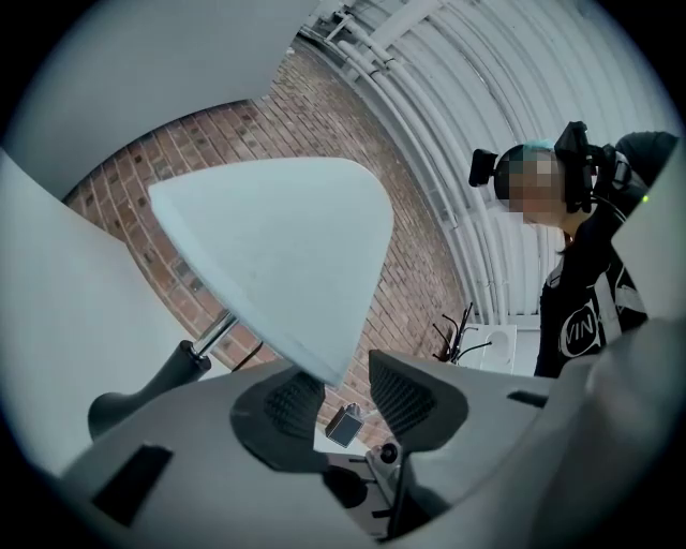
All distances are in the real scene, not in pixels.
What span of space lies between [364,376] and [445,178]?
5.146ft

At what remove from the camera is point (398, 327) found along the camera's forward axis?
90.5 cm

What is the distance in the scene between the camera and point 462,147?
44.52 inches

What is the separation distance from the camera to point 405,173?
119.9cm

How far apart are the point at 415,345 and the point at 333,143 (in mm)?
1361

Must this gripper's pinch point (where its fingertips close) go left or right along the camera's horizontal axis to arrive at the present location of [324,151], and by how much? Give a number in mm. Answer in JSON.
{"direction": "left", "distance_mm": 113}

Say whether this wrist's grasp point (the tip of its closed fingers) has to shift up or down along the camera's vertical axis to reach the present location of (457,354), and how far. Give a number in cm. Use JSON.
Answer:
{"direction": "down", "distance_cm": 42.1}

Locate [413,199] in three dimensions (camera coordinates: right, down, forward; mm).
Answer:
(557, -592, 1195)

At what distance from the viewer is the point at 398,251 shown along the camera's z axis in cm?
97.6

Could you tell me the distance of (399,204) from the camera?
105.7 centimetres

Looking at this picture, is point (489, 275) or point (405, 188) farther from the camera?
point (489, 275)

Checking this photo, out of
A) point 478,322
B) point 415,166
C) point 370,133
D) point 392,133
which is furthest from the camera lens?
point 478,322

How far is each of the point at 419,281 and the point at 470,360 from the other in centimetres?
78.4

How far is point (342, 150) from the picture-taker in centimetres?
80.0

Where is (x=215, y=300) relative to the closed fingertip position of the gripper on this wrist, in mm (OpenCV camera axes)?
(-407, 33, 314)

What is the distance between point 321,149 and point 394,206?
1.914 feet

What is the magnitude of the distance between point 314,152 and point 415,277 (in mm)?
965

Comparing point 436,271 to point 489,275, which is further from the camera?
point 489,275

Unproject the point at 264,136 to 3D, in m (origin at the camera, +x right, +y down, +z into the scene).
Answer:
(-0.351, -0.597, 0.544)

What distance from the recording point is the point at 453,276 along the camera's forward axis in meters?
1.56

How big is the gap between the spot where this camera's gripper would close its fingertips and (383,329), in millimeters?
785

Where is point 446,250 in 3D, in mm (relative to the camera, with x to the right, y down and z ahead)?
(1044, -231, 1499)

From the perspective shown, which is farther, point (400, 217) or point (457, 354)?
point (400, 217)

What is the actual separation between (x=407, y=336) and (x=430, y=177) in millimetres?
1469

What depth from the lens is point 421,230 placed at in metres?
1.21

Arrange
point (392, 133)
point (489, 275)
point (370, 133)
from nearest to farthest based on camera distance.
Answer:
point (370, 133) → point (392, 133) → point (489, 275)

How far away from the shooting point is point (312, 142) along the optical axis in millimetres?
687
